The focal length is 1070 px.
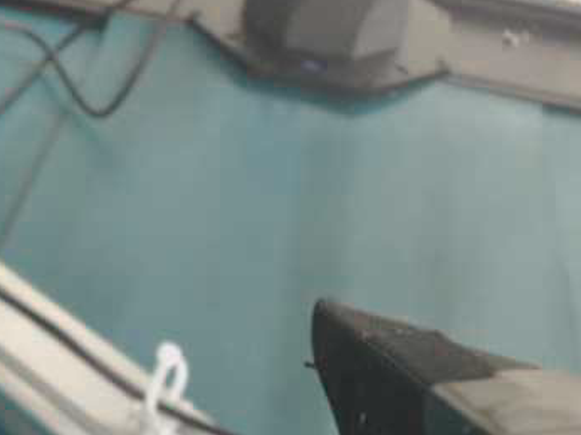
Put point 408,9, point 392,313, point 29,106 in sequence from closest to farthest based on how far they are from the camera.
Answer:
point 392,313 → point 29,106 → point 408,9

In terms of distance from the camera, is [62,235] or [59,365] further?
[62,235]

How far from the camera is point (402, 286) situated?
64.2 centimetres

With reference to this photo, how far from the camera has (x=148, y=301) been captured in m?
0.588

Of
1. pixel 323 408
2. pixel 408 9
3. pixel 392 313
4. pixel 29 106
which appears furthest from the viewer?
pixel 408 9

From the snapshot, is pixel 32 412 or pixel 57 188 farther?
pixel 57 188

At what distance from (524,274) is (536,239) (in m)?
0.041

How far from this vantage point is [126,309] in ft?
1.896

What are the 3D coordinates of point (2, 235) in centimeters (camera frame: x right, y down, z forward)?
(-16.5, 1.0, 60.4)

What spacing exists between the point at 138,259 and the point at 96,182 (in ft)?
0.246

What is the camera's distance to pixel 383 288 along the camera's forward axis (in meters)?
0.637

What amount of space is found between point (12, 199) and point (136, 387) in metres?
0.189

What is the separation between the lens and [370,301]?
626 mm

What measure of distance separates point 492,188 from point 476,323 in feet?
0.461

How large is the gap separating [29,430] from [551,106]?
51.8cm

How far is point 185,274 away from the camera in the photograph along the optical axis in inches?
24.05

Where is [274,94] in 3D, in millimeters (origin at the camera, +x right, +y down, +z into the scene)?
(-12, -89, 784)

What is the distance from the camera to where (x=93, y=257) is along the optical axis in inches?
23.90

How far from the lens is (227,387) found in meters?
0.550

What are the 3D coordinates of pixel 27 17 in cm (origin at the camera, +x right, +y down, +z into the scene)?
(-20.1, -15.4, 81.4)

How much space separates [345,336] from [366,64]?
0.676 m

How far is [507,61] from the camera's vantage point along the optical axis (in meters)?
0.881

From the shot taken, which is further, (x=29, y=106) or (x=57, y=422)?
(x=29, y=106)
